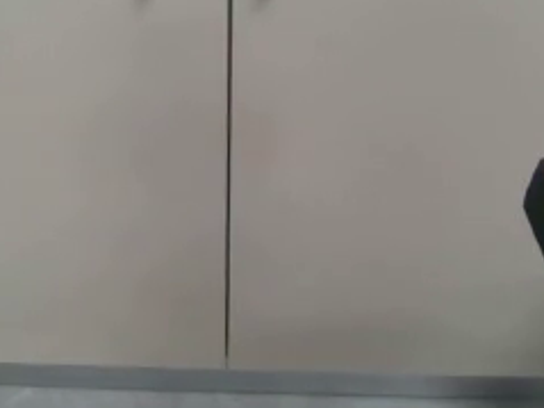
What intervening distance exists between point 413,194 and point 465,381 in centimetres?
33.6

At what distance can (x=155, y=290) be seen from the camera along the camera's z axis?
26.66 inches

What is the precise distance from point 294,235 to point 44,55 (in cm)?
25.8

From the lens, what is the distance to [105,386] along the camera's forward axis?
83.3 cm

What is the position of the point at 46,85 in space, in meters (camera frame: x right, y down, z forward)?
(-0.170, -0.088, 0.535)

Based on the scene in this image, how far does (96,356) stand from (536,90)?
1.555 ft

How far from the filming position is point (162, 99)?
1.802ft

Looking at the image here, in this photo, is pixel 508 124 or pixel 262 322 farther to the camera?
pixel 262 322

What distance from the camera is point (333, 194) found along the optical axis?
2.026 feet

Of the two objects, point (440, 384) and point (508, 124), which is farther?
point (440, 384)

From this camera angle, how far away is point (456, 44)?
0.54 meters

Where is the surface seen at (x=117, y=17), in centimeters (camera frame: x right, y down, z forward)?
(-10.9, -12.9, 50.5)

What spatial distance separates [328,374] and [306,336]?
0.215ft

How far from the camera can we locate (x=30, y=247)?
635mm

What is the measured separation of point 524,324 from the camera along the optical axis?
73.1cm

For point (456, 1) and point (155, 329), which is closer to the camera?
point (456, 1)

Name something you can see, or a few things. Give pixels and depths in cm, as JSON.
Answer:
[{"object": "closed double cabinet doors", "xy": [228, 78], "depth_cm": 54.4}]

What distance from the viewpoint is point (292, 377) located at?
84.1 centimetres
